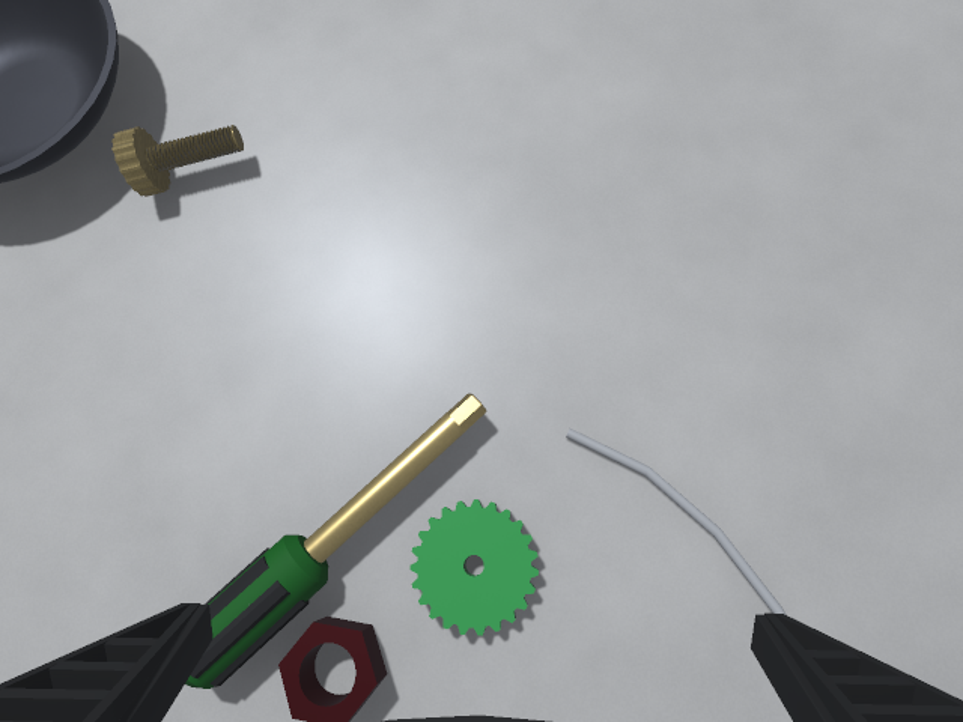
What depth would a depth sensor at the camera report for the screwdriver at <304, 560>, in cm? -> 17.9
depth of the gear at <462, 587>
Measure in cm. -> 18.4
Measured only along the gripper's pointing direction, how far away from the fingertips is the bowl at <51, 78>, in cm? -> 18.2
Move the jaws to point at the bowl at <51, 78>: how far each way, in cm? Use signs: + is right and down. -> [-18.1, -12.1]
